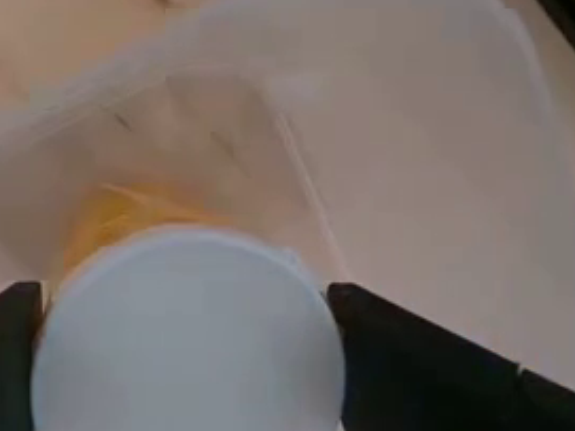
<question>What is the depth value of the white cap at [183, 378]?
[a] 9.3 centimetres
[b] 16.2 centimetres
[c] 3.1 centimetres
[d] 5.3 centimetres</question>
<answer>a</answer>
<question>Camera-to-spot at pixel [472, 270] range?
[a] 39.4 centimetres
[b] 18.9 centimetres
[c] 82.0 centimetres</question>
<answer>b</answer>
<question>I'm checking: the spot at pixel [102, 130] further than 30 centimetres from the camera?
[a] Yes
[b] No</question>
<answer>b</answer>
<question>Looking at this photo, what's the depth of the spot at pixel [24, 389]?
[a] 8.6 centimetres
[b] 4.6 centimetres</question>
<answer>a</answer>
<question>Given 33 centimetres, is the spot at pixel [66, 245] nearer the camera than that?
[a] No
[b] Yes</question>
<answer>b</answer>
